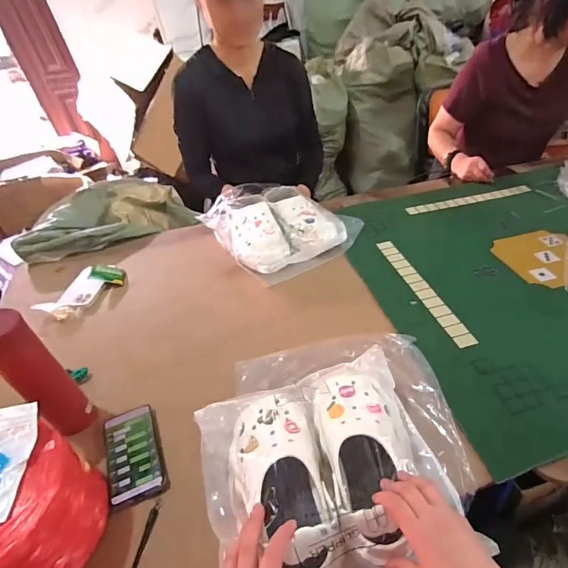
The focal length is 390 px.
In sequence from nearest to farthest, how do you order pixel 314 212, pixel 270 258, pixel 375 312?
pixel 375 312, pixel 270 258, pixel 314 212

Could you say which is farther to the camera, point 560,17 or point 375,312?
point 560,17

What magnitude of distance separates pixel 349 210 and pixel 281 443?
2.717 feet

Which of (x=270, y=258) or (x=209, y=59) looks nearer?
(x=270, y=258)

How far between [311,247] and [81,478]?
691 millimetres

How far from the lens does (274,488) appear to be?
430 millimetres

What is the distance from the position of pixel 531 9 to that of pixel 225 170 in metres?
1.075

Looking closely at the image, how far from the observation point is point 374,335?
0.745 m

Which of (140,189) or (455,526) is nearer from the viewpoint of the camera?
(455,526)

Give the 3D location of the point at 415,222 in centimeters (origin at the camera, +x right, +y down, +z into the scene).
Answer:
(38.2, -17.1, 111.2)

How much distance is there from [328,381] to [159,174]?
7.270 ft

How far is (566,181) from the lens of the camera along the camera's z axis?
118.9 cm

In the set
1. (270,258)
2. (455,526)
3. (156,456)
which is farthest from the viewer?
(270,258)

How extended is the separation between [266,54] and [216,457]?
3.851ft

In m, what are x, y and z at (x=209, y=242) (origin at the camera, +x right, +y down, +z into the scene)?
(-0.195, -0.103, 1.157)

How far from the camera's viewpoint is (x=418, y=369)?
65.3 cm

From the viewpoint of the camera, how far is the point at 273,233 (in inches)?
38.88

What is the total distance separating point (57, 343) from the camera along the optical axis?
89.1 cm

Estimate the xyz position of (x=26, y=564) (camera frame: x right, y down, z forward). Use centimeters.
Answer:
(-27.9, 31.0, 43.3)

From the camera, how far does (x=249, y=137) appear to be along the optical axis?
4.615 ft

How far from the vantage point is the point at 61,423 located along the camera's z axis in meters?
0.629

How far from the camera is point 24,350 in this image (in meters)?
0.590

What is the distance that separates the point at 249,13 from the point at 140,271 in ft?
2.287
